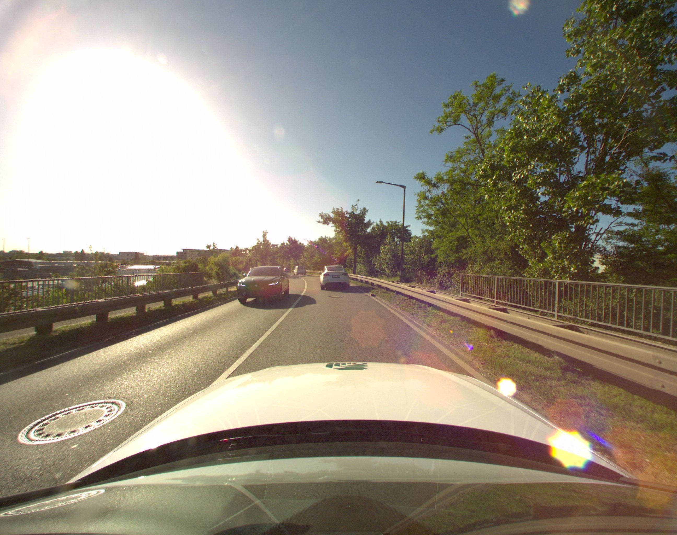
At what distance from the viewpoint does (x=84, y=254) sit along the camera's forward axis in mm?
16807

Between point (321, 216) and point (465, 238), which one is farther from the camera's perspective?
point (321, 216)

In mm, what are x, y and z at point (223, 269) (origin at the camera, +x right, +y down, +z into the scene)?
(-12439, 366, 26316)

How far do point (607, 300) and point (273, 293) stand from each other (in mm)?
10905

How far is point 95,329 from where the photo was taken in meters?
5.77

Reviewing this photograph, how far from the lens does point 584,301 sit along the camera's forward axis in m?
5.77

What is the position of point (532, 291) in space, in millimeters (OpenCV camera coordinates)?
(5555, 726, 7439)

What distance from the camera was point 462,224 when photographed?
1278cm

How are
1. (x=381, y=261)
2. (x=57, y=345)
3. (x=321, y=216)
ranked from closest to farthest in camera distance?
(x=57, y=345) < (x=321, y=216) < (x=381, y=261)

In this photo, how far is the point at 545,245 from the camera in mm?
7554

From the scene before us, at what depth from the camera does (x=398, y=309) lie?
853cm

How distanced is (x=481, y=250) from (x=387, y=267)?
2161 centimetres

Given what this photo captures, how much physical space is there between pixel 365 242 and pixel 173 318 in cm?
2036

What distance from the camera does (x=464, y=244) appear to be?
15.1 m

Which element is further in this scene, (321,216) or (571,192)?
(321,216)

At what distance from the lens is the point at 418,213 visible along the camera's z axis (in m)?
12.9

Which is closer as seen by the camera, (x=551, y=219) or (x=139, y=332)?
(x=139, y=332)

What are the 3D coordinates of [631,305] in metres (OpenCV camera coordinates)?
(5.70, 0.77, 5.01)

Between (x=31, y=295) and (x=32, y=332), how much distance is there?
13.9ft

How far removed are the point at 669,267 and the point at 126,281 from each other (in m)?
22.4

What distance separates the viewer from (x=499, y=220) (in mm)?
8582

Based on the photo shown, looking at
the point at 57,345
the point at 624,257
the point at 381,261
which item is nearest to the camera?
the point at 57,345

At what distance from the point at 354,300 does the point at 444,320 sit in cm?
550
